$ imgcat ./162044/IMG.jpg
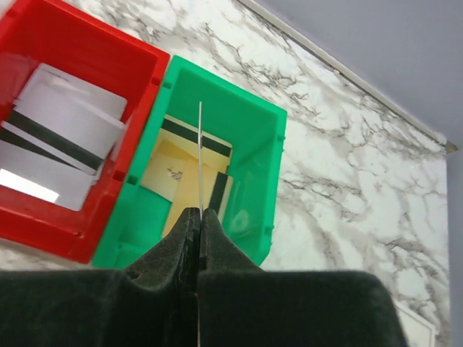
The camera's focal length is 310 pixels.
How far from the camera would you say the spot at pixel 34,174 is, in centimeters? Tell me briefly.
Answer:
25.2cm or so.
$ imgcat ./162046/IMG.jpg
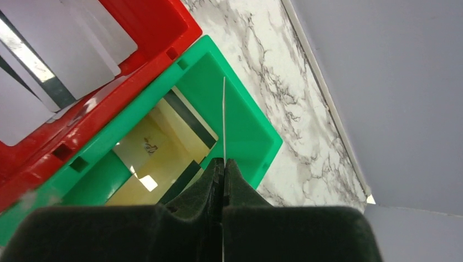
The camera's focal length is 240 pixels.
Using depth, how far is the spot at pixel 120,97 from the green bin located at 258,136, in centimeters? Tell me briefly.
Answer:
Close to 12.7cm.
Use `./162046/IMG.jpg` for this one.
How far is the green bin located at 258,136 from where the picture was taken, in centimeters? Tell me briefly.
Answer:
Estimated at 22.6cm.
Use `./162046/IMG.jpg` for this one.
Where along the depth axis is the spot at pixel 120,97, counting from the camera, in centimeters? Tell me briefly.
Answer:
About 14.1cm from the camera.
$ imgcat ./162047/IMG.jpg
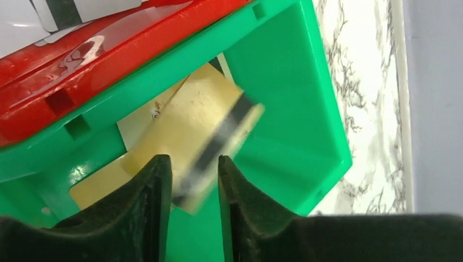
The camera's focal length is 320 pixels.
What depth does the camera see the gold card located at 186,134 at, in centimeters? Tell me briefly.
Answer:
Estimated at 16.6cm.
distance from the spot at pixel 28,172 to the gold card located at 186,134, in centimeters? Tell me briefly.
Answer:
Straight line: 8.2cm.
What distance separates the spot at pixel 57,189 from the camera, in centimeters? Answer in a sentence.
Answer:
The spot at pixel 57,189 sits about 16.6cm away.
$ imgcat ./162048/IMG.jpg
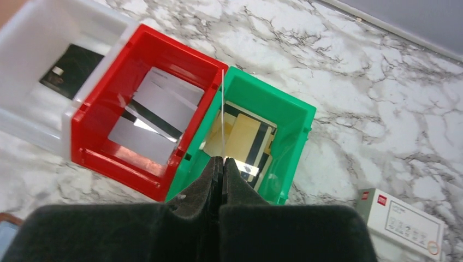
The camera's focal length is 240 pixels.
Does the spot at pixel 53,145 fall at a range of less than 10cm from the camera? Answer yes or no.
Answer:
No
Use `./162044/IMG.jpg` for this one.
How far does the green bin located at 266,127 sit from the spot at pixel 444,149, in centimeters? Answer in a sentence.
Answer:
They're about 42.4cm apart.
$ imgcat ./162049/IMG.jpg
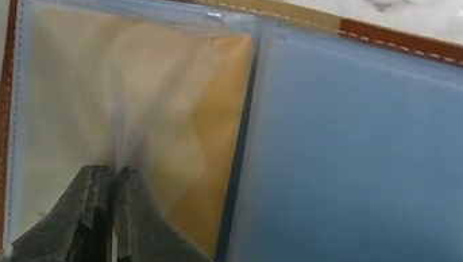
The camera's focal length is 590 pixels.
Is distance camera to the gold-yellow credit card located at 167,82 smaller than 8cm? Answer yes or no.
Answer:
No
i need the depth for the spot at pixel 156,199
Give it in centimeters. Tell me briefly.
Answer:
Close to 14.5cm.
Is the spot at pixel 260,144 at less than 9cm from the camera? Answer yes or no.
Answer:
No
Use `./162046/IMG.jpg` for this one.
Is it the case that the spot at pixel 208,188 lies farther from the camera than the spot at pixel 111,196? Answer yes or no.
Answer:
No
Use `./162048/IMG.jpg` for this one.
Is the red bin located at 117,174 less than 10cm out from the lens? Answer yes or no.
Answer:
No
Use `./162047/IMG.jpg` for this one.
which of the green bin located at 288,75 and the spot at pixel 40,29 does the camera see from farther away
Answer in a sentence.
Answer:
The green bin located at 288,75 is further.
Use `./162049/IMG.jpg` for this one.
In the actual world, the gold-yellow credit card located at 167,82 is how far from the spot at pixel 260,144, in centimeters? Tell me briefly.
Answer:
Approximately 2.8cm.
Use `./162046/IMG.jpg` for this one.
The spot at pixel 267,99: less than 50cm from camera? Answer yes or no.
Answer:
Yes
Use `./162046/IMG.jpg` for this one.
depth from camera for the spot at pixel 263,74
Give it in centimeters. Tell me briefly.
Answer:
Depth: 33.6cm.
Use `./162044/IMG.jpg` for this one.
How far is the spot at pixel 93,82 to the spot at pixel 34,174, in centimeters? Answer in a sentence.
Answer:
I'd say 10.6cm.
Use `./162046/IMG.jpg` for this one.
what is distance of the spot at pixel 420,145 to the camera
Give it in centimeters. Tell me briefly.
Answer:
41.3cm.
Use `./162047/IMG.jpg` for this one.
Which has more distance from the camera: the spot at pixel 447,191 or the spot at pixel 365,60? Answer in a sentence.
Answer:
The spot at pixel 447,191 is deeper.
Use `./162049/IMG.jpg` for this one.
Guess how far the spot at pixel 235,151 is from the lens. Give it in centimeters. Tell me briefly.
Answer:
Approximately 14.0cm.
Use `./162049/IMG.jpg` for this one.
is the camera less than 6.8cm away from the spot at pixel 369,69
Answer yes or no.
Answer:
No
